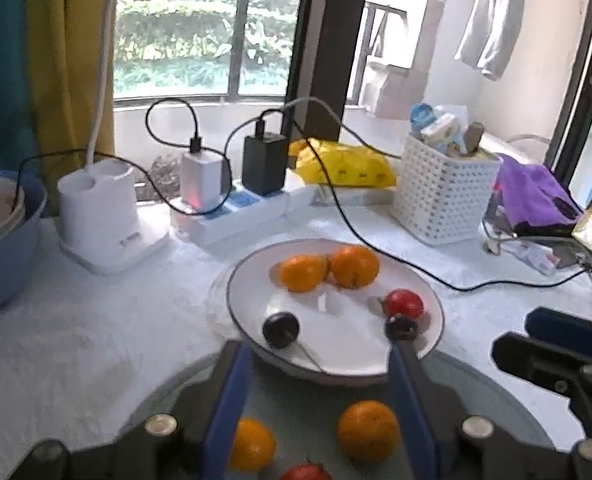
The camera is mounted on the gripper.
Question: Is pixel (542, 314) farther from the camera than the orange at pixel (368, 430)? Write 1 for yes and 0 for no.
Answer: 0

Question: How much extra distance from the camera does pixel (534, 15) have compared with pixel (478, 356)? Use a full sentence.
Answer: Taking pixel (478, 356) as the reference, pixel (534, 15) is farther away by 81.1 cm.

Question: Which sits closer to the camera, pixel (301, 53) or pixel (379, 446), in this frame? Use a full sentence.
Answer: Comparing how far pixel (301, 53) and pixel (379, 446) are from the camera, the nearer is pixel (379, 446).

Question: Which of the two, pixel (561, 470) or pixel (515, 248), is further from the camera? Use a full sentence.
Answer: Of pixel (561, 470) and pixel (515, 248), the more remote from the camera is pixel (515, 248).

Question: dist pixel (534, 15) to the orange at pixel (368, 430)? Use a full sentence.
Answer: Pixel (534, 15) and the orange at pixel (368, 430) are 158.5 cm apart.

